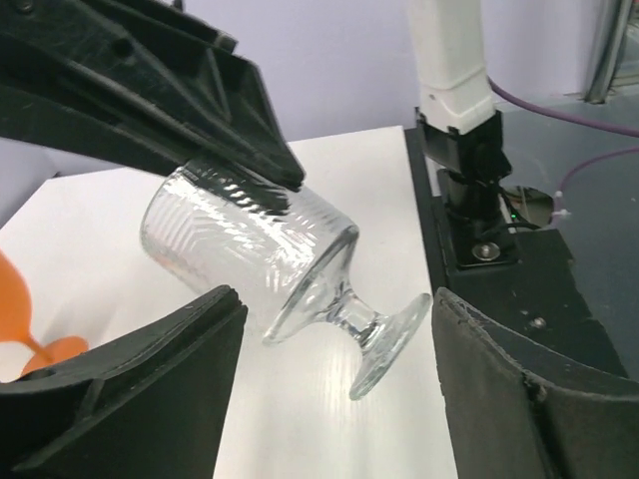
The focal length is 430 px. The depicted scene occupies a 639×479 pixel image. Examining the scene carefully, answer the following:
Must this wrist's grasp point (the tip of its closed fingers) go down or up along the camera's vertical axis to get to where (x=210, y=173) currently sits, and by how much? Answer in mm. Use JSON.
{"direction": "up", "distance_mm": 45}

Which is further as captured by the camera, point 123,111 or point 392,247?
point 392,247

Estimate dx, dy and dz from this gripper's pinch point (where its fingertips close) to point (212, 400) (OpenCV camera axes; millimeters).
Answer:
(-35, 26, -29)

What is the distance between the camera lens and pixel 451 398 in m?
0.115

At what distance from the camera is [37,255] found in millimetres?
686

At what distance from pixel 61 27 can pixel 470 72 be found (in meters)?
0.331

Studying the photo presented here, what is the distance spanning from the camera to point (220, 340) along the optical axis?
4.97 inches

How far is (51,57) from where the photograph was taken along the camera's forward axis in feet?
0.554

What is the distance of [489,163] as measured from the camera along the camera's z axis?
448 mm

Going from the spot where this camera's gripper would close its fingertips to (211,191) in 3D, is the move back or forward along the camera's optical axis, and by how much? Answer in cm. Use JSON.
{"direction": "forward", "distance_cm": 2.8}

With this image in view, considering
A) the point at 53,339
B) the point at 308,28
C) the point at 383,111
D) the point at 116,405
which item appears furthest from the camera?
the point at 383,111

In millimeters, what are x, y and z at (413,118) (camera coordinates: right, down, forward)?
(173, -221, 783)

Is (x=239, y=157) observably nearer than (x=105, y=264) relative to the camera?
Yes

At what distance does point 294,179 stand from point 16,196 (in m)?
0.850

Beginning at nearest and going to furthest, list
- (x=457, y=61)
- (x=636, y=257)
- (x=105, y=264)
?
(x=457, y=61)
(x=636, y=257)
(x=105, y=264)

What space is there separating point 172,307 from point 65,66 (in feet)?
1.329

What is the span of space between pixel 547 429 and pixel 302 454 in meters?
0.352

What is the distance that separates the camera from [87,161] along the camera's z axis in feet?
2.964

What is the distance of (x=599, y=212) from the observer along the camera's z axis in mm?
500

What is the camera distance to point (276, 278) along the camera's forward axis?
0.549 ft

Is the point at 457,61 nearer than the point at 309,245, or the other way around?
the point at 309,245

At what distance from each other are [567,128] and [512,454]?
0.703 meters

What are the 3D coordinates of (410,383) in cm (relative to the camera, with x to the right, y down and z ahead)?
(8.5, 13.4, 39.5)

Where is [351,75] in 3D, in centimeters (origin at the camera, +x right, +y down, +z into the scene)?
(5.7, -28.1, 74.1)

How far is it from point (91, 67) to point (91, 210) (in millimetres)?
656

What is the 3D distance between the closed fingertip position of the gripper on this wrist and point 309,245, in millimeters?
25

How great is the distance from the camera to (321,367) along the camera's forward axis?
0.429 meters
